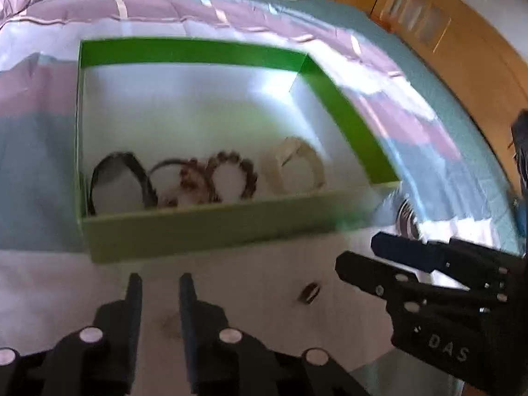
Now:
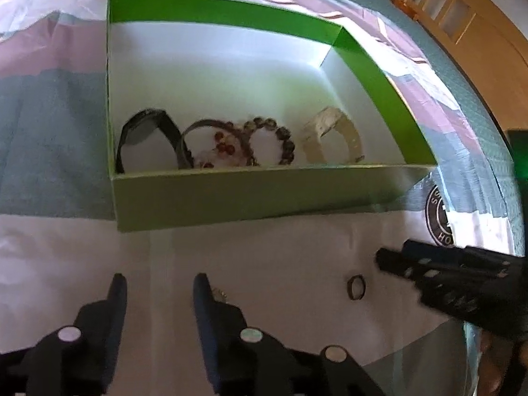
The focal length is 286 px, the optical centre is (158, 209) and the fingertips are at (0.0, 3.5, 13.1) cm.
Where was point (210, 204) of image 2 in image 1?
[170, 238]
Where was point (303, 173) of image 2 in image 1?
[264, 205]
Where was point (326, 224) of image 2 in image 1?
[288, 248]
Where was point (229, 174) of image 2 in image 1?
[190, 212]
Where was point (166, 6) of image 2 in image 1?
[135, 50]
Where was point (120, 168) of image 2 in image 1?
[92, 209]
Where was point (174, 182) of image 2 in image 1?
[139, 221]
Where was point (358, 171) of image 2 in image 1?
[318, 198]
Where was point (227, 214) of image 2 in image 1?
[190, 246]
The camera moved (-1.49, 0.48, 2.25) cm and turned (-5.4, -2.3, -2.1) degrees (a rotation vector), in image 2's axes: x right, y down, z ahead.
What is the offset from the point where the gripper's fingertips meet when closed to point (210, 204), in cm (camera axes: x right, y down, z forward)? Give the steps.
Same point in image 1: (170, 238)
Lens distortion: small
Without the rotation = (170, 238) rotated by (5.4, 2.3, 2.1) degrees = (181, 212)
Shift in x = 181 - 210 = -29 px
Pixels from centre = 181 - 158 = 23 px
Depth = (focal length * move right - pixels from centre * move ahead) / shift = (286 * (-1.49) - 23 * 2.25) / (-29) = (-426.14 - 51.75) / (-29) = -477.89 / (-29) = 16.5 cm
Right of the camera = (x - centre x) * depth / focal length = (210 - 158) * 16.5 / 286 = 3.0 cm
Down from the camera = (y - centre y) * depth / focal length = (204 - 209) * 16.5 / 286 = -0.3 cm
From the fingertips = (right, down, depth) - fingertips = (3.0, -0.3, 16.5) - (0.0, 3.5, 13.1) = (3.0, -3.8, 3.4) cm
Would closing now pinch that exact spot? no
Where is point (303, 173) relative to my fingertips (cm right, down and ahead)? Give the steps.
Same point in image 1: (264, 205)
Lens distortion: too large to triangulate
Depth ≈ 14.2 cm
Right of the camera ≈ 8.0 cm
Down from the camera ≈ -2.0 cm
From the fingertips = (right, down, depth) - fingertips = (8.0, -2.0, 14.2) - (0.0, 3.5, 13.1) = (8.0, -5.5, 1.1) cm
Would closing now pinch that exact spot? no
